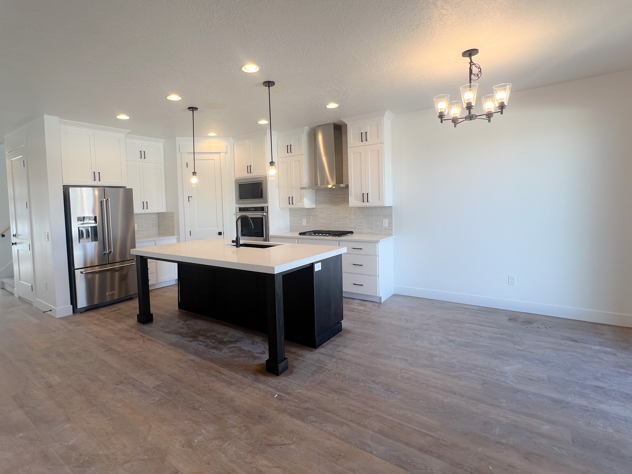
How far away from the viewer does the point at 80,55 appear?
2.33m

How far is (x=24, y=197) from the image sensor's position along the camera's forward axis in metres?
4.44

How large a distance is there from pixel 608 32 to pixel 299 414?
3586 millimetres

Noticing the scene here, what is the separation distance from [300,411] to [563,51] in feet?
11.7

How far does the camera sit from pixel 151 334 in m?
3.53

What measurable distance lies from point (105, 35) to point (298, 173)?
3.56 metres

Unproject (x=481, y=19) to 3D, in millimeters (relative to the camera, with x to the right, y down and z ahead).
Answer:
(1109, -1483, 2311)

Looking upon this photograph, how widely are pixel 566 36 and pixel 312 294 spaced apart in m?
2.90

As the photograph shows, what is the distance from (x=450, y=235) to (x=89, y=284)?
16.4ft

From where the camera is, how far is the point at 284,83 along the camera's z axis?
3.27 meters

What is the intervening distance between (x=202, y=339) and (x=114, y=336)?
100 cm

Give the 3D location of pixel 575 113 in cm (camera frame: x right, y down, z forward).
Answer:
(279, -136, 388)

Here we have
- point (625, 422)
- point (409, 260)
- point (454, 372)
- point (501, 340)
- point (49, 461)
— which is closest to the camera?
point (49, 461)

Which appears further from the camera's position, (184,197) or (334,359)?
(184,197)

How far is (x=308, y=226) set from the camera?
584cm

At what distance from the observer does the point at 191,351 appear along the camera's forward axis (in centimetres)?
315

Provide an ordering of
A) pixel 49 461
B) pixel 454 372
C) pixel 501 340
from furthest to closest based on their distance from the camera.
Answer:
1. pixel 501 340
2. pixel 454 372
3. pixel 49 461

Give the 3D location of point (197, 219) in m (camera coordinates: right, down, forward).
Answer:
(-2.11, -0.31, 5.65)

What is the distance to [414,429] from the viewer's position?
7.10 ft

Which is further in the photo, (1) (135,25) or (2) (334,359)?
(2) (334,359)

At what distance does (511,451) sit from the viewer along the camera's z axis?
203 centimetres

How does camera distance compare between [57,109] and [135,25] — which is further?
[57,109]

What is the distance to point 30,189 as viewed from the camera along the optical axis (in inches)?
168
